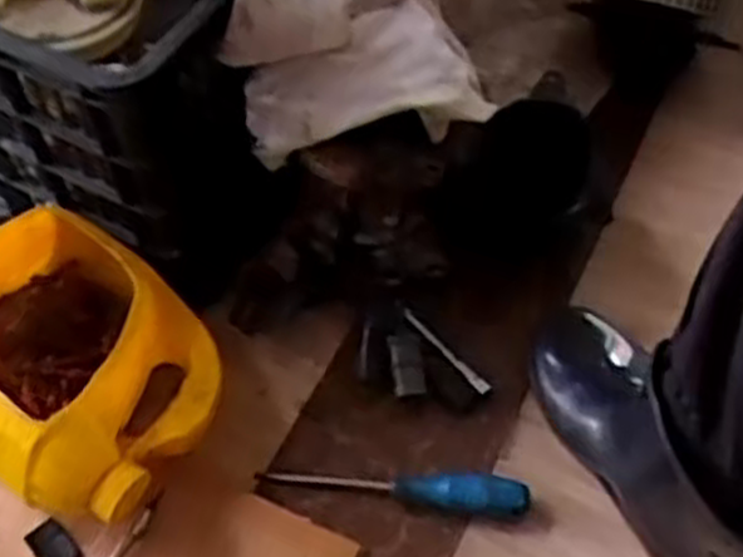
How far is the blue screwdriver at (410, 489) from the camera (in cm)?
72.2
